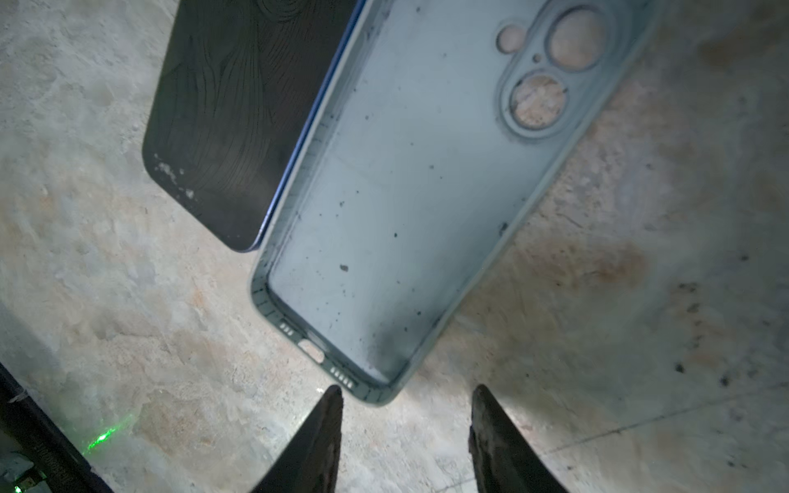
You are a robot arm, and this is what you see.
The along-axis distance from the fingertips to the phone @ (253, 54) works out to 5.9 cm.
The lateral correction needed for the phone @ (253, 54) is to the left.
